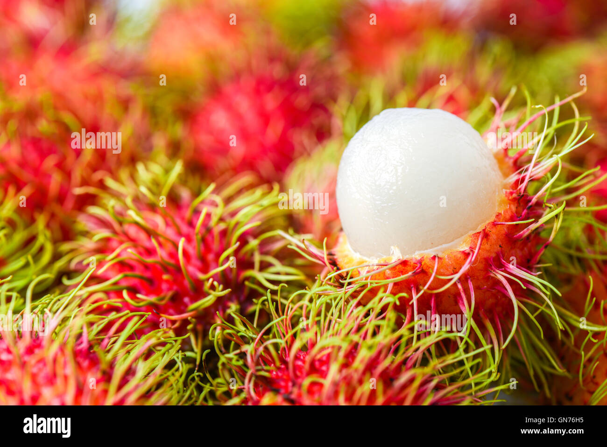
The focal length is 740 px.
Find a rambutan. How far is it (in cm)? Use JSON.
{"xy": [459, 230], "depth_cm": 14.8}
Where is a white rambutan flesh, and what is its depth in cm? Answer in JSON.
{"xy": [416, 183], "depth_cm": 14.6}
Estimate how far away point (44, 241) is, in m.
0.18
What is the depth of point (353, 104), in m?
0.22
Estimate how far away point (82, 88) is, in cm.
21.3
